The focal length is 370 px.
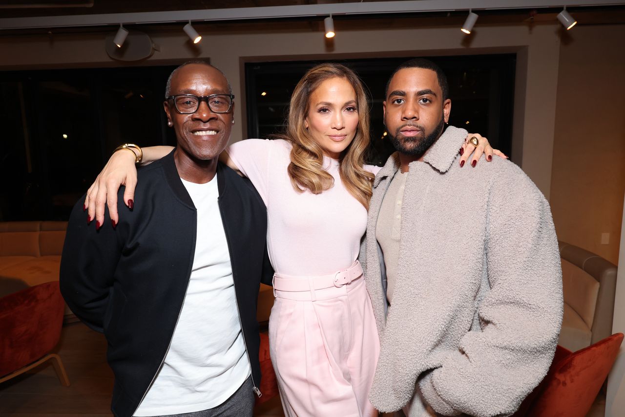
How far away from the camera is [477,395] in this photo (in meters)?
0.98

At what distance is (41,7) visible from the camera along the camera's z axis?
10.1 feet

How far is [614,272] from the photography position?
241 centimetres

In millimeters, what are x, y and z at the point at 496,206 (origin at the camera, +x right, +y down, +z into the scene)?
(526, -7, 1070)

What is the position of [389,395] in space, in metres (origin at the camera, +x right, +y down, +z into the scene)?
(0.23, 0.56, 1.12)

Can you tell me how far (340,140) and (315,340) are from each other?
786mm

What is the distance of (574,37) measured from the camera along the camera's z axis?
369 cm

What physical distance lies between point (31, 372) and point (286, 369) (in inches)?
102

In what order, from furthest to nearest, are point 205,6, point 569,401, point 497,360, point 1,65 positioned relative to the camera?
point 1,65 > point 205,6 > point 569,401 > point 497,360

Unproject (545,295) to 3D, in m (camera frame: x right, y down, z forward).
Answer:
(0.61, 0.23, 0.98)

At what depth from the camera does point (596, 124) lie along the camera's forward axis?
3.78 m

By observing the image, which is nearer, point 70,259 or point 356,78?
point 70,259

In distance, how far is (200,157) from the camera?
45.3 inches

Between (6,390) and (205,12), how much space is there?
3.10m

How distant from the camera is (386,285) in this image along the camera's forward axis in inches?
57.2

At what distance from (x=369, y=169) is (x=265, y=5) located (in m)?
2.50

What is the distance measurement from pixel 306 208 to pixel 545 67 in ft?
11.8

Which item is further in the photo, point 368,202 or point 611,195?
point 611,195

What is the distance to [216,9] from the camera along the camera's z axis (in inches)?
129

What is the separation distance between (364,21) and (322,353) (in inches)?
135

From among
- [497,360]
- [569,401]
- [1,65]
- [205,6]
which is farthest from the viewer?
[1,65]

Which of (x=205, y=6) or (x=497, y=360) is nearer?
(x=497, y=360)

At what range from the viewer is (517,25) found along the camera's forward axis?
145 inches
